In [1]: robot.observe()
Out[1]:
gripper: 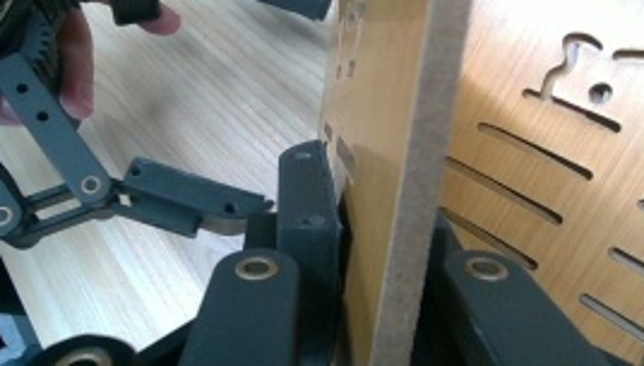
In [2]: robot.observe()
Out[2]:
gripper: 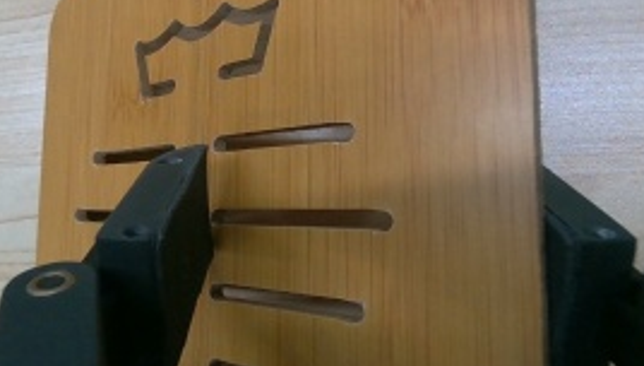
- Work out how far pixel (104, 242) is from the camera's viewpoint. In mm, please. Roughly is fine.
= 70
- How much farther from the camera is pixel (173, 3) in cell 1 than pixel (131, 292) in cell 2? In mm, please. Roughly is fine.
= 193
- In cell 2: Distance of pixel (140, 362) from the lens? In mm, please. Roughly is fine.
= 75
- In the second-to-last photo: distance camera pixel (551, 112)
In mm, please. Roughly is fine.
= 156
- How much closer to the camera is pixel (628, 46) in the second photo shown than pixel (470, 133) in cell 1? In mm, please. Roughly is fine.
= 39
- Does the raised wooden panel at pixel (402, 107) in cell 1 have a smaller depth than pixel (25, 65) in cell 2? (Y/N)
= Y.
